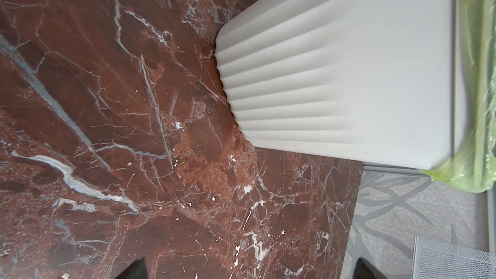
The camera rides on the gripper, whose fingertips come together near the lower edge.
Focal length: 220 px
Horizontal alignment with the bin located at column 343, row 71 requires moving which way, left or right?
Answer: right
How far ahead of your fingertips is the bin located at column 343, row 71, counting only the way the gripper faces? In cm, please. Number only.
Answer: 15.3
